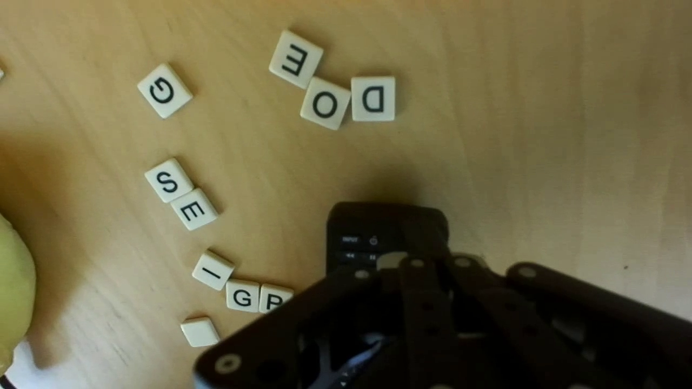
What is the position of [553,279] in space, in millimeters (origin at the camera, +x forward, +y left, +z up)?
(116, -60, -24)

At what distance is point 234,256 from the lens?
0.22 meters

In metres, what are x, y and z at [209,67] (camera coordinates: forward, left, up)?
(0.177, 0.062, 0.058)

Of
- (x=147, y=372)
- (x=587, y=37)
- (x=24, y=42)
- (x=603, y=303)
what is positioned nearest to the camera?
(x=603, y=303)

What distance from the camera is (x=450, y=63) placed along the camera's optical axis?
16.3cm

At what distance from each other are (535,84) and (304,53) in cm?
9.6

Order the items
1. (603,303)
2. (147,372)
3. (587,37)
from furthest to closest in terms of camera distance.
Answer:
(147,372), (587,37), (603,303)

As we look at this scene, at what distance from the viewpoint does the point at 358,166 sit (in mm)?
186

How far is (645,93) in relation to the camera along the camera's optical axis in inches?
6.25

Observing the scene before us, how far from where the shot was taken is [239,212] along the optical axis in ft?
0.67

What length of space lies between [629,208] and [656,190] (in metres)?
0.01

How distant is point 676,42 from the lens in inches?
5.94

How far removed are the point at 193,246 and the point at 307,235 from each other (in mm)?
65

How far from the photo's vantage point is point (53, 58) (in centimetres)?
18.5

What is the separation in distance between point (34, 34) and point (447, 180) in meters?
0.20

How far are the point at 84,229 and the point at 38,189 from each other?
0.03 m

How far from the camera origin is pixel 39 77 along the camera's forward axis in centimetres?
18.9

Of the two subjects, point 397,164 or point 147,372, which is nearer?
point 397,164

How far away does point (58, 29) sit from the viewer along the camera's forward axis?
0.18 meters

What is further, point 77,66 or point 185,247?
point 185,247

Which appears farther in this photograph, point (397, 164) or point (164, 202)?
point (164, 202)

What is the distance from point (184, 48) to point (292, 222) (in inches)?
3.71

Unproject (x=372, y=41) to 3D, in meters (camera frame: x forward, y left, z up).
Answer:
(0.164, -0.010, 0.065)
